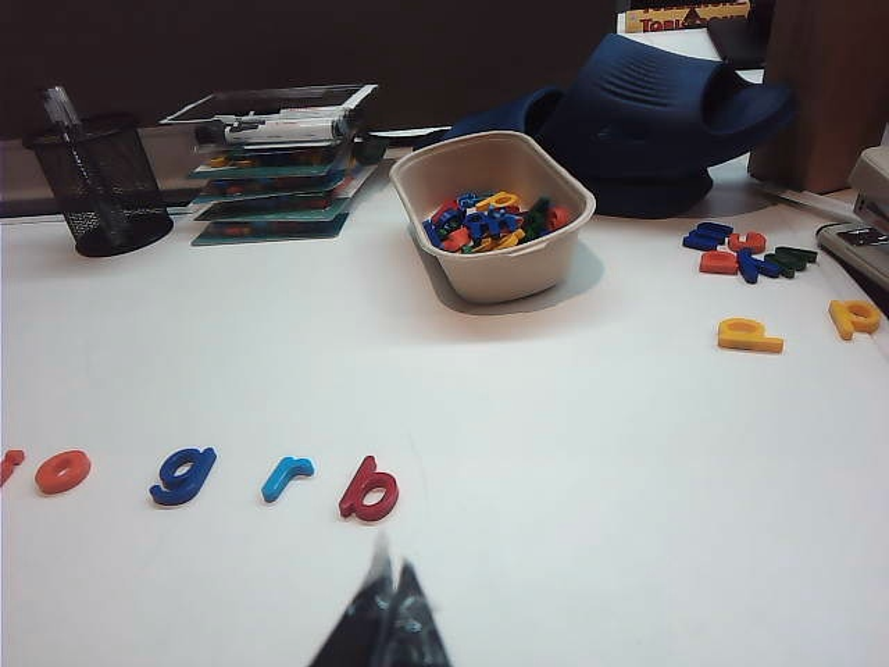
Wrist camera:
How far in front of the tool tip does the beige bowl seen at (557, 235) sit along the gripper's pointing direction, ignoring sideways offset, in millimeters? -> 287 mm
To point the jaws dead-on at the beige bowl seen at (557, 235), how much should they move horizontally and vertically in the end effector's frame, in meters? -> Right 0.065 m, down 0.065 m
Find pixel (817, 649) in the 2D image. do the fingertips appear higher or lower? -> Higher
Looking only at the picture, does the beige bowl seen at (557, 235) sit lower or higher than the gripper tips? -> Higher
